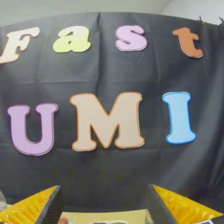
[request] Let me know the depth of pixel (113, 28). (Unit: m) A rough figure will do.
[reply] Depth: 0.99 metres.
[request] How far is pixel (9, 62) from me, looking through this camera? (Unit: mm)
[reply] 927 millimetres from the camera.
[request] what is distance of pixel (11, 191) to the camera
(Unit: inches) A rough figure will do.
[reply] Approximately 29 inches.
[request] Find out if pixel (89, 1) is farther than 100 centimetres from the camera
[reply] Yes
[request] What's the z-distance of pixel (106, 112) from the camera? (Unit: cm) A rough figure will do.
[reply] Approximately 86 centimetres.
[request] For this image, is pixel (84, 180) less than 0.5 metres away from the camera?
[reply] No
